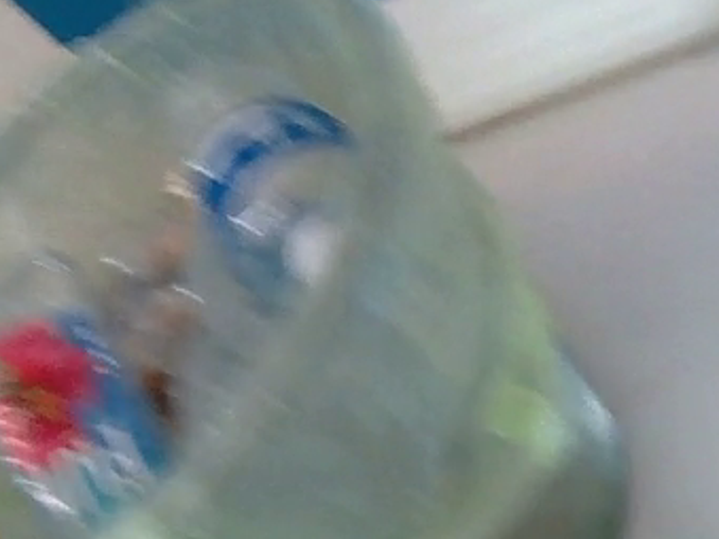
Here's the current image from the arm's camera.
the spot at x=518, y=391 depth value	28.3 cm
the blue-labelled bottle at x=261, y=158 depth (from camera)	28.9 cm
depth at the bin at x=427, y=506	24.5 cm
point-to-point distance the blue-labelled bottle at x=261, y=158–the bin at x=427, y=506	12.8 cm
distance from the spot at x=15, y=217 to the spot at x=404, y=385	25.9 cm
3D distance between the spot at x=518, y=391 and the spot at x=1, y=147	26.3 cm
